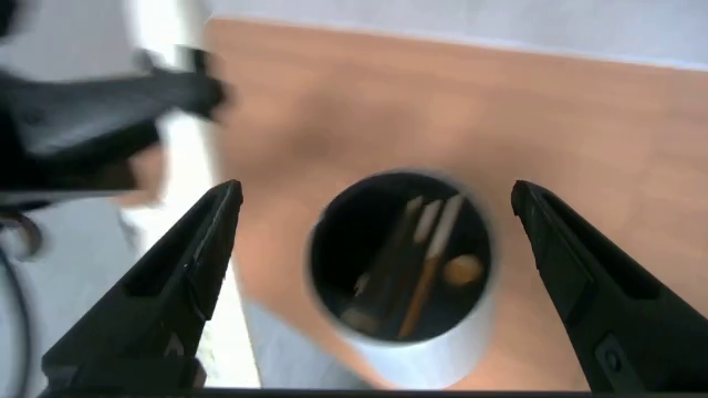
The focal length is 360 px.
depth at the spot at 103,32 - 85.0 cm
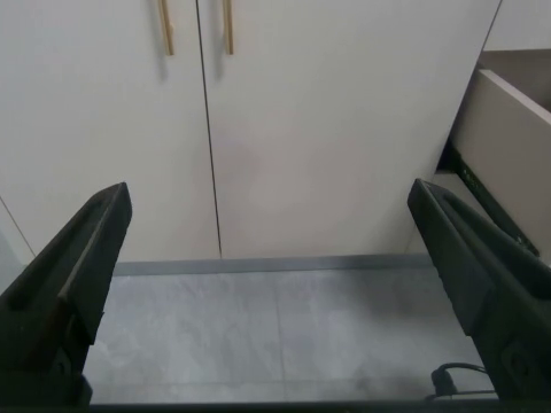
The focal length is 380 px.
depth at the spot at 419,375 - 78.5 cm
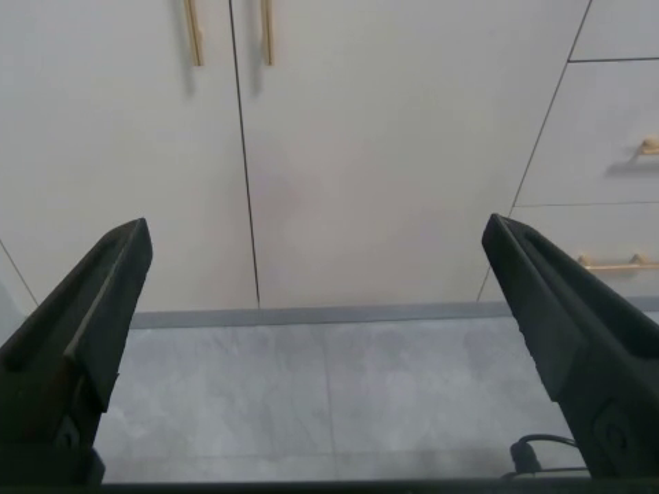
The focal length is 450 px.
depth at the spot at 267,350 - 89.4 cm
